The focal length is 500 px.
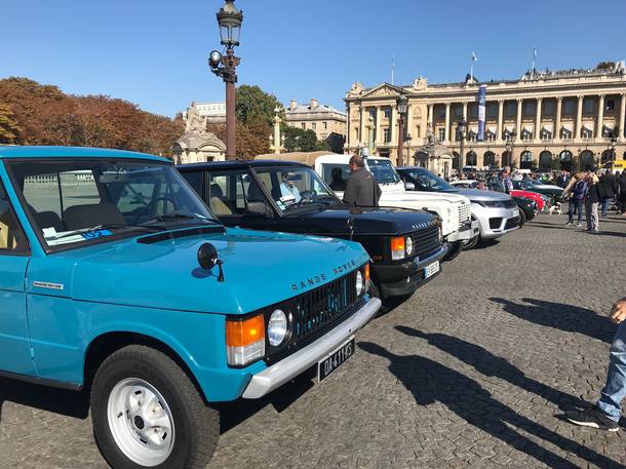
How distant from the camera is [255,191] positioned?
6.21 meters

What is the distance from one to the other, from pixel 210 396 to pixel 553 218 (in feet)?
70.8

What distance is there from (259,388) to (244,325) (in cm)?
36

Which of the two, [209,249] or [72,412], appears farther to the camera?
[72,412]

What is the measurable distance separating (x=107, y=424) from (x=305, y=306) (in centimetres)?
145

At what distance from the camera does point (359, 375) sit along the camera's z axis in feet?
15.6

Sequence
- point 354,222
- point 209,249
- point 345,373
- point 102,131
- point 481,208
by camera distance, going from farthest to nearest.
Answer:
point 102,131
point 481,208
point 354,222
point 345,373
point 209,249

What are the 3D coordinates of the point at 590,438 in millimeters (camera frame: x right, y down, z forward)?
(2003, 1474, 3629)

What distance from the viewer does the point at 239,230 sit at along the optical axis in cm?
465

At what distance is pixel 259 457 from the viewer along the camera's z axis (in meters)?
3.40

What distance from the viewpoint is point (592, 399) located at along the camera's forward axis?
4.26m

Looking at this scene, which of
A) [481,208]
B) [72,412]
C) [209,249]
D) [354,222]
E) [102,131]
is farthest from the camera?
[102,131]

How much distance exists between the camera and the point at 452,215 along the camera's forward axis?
30.4 feet

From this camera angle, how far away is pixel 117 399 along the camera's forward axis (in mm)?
3143

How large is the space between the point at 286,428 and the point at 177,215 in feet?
6.53

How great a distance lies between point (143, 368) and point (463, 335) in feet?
13.4

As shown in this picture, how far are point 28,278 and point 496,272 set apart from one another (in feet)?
27.5

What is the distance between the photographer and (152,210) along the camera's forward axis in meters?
4.24

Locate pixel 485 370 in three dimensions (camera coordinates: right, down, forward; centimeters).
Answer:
(166, 131, 484)

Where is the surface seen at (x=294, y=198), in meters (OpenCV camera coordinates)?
(-0.25, -0.47, 6.53)

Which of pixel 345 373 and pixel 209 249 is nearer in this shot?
pixel 209 249

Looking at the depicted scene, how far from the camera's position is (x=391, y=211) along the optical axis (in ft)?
22.0
